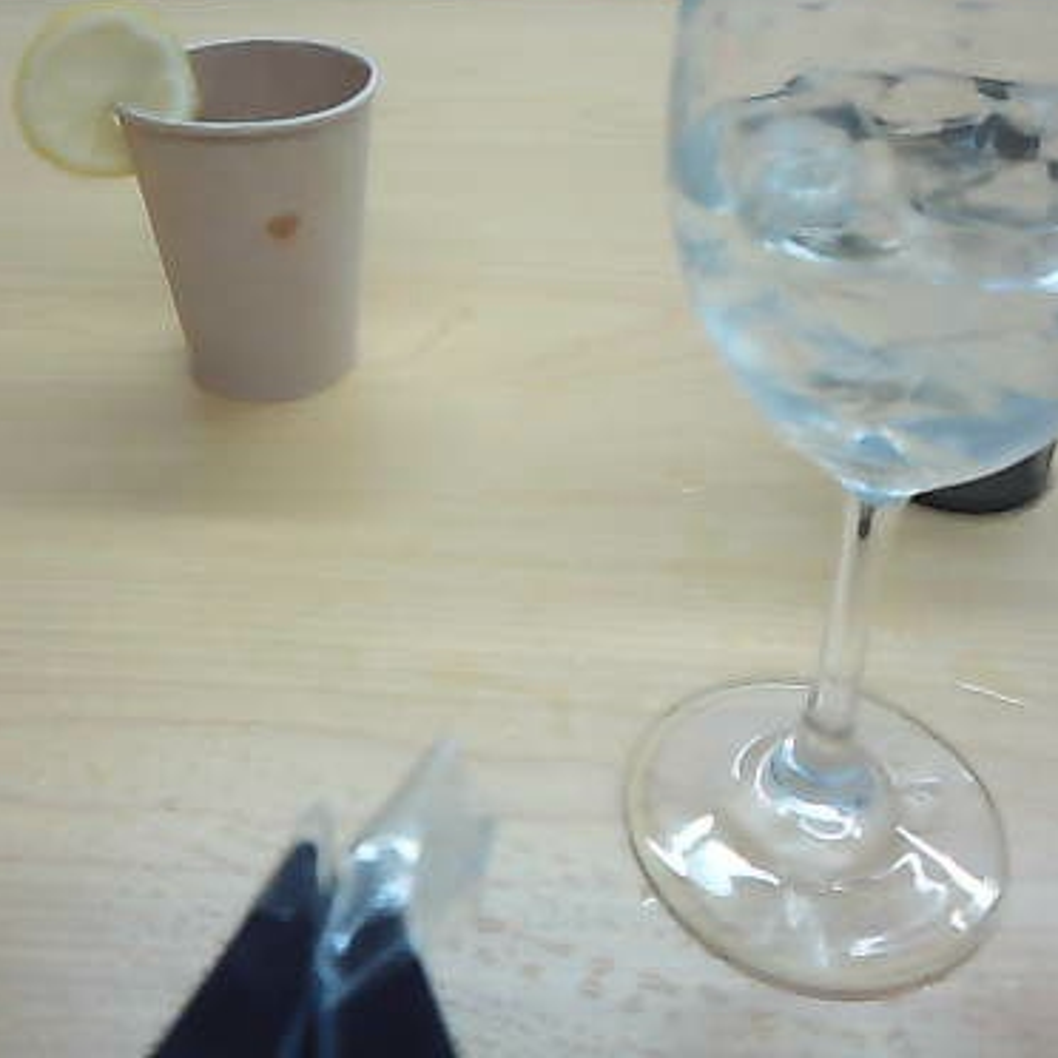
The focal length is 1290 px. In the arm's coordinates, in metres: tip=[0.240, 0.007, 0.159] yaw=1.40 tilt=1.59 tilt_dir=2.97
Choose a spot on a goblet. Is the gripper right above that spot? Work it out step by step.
Goblet: at (945, 206)
Where the gripper would land: below the picture
Gap right in the picture ≈ 0.071 m
Gap up in the picture ≈ 0.088 m
Picture right, in the arm's axes = (cos(yaw), sin(yaw)) = (cos(1.40), sin(1.40)) = (0.170, 0.985)
Picture up, in the arm's axes = (-sin(yaw), cos(yaw)) = (-0.985, 0.170)
Move = gap right * picture right + gap up * picture up = 0.071 * (0.170, 0.985) + 0.088 * (-0.985, 0.170) = (-0.075, 0.085) m
New position = tip + move = (0.240, 0.007) + (-0.075, 0.085) = (0.165, 0.092) m
Distance to move = sqrt((-0.075)^2 + 0.085^2) = 0.113 m
Lined up (within 0.02 m)? 0.113 >= 0.02, so no
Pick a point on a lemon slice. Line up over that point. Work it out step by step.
Lemon slice: at (92, 95)
Where the gripper would land: below the picture
Gap right in the picture ≈ -0.092 m
Gap up in the picture ≈ 0.280 m
Picture right, in the arm's axes = (cos(yaw), sin(yaw)) = (cos(1.40), sin(1.40)) = (0.170, 0.985)
Picture up, in the arm's axes = (-sin(yaw), cos(yaw)) = (-0.985, 0.170)
Move = gap right * picture right + gap up * picture up = -0.092 * (0.170, 0.985) + 0.280 * (-0.985, 0.170) = (-0.291, -0.043) m
New position = tip + move = (0.240, 0.007) + (-0.291, -0.043) = (-0.051, -0.036) m
Distance to move = sqrt((-0.291)^2 + (-0.043)^2) = 0.294 m
Already lined up (within 0.02 m)? 0.294 >= 0.02, so no
